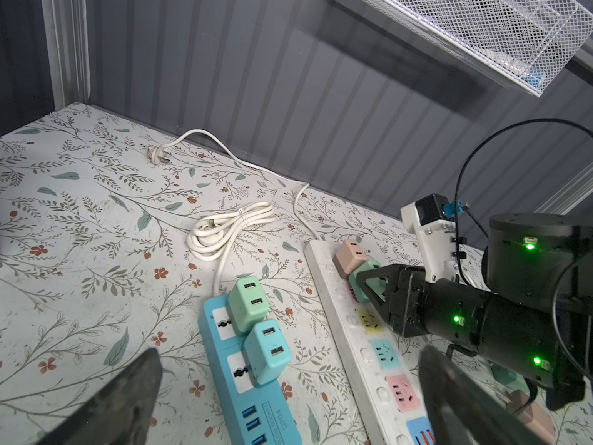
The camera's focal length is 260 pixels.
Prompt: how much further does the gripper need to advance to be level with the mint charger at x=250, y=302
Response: Approximately 13.2 cm.

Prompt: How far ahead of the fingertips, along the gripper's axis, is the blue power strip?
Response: Roughly 6.8 cm ahead of the tips.

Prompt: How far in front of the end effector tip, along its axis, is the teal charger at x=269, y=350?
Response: 9.5 cm from the fingertips.

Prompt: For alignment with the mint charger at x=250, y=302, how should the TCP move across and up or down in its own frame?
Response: The in-plane displacement from the gripper axis to the mint charger at x=250, y=302 amounts to 3.6 cm to the left and 10.1 cm down.

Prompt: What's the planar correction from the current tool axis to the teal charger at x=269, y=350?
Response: To line the gripper up with the teal charger at x=269, y=350 in its own frame, it should move 1.6 cm to the left and 11.8 cm down.

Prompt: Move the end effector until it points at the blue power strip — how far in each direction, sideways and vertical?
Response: Shift it 2.6 cm to the left and 16.8 cm down.

